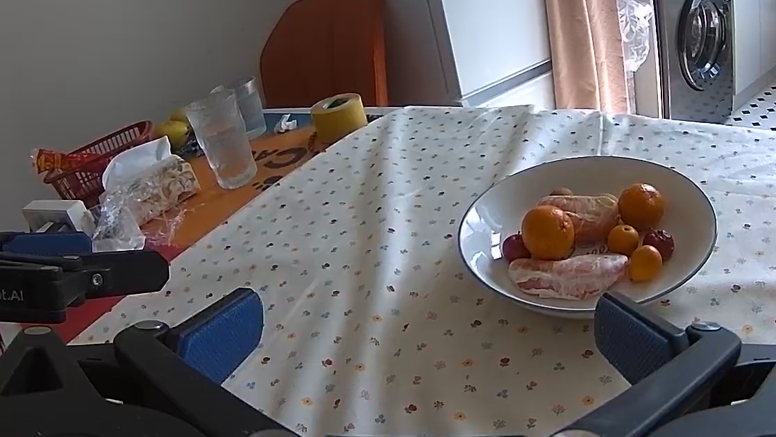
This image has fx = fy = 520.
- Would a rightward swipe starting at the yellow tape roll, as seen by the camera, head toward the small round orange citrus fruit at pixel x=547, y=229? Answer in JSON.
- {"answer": "yes"}
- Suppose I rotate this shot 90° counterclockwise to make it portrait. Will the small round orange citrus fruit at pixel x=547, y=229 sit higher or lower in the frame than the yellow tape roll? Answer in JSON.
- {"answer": "higher"}
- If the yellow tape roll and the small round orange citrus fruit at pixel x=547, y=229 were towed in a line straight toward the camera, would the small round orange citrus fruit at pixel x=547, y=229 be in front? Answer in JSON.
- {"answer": "yes"}
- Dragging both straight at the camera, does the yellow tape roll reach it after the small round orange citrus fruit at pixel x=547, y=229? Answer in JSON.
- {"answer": "yes"}
